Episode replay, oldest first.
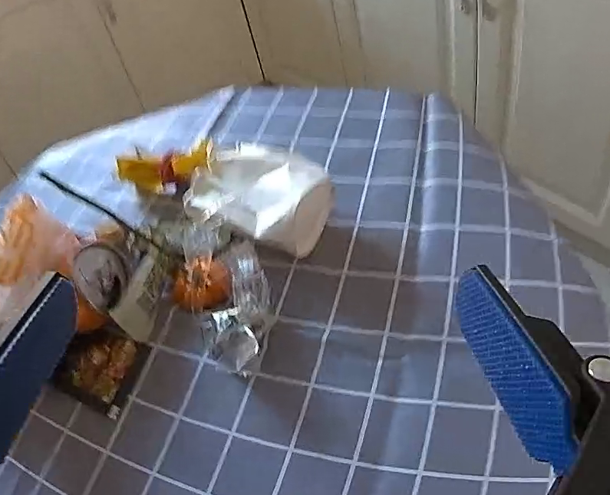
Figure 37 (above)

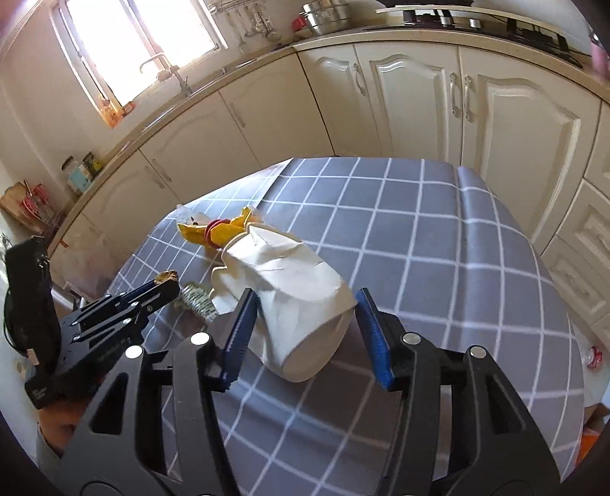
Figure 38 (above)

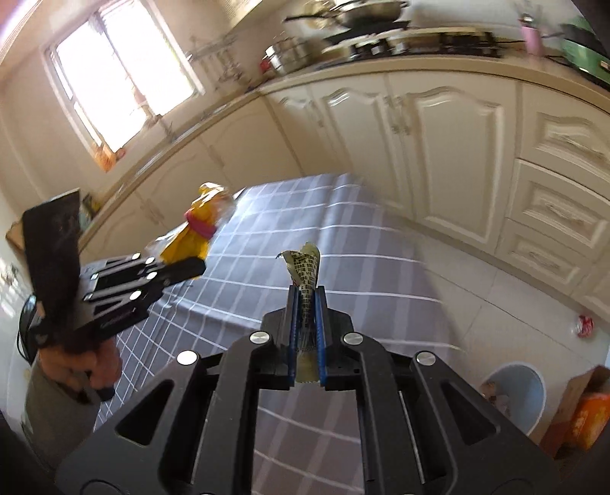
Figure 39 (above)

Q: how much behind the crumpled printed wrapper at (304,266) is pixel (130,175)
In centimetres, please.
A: 118.4
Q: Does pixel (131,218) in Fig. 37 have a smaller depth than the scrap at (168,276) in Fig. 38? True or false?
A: False.
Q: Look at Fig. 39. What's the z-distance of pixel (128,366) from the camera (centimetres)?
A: 23.0
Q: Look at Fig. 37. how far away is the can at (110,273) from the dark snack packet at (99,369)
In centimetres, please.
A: 6.4
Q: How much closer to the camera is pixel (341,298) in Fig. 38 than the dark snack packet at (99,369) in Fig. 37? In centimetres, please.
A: 17.6
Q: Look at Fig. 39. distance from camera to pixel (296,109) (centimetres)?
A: 104.7
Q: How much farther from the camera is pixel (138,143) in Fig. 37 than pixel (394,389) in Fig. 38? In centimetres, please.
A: 35.8
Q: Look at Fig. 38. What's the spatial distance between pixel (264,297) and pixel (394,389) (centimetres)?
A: 6.9
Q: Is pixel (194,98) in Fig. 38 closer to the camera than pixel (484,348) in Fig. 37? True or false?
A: False.
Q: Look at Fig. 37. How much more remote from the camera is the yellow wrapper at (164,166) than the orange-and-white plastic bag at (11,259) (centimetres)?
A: 8.8
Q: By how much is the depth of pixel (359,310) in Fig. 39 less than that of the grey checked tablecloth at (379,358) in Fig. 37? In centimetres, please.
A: 8.1
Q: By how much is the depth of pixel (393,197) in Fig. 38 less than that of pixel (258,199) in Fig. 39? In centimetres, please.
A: 18.6
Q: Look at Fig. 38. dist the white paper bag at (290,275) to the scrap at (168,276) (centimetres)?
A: 15.4
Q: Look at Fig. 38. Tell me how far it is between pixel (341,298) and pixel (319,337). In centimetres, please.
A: 2.0
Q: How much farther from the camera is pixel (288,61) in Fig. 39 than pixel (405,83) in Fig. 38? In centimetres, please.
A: 60.1
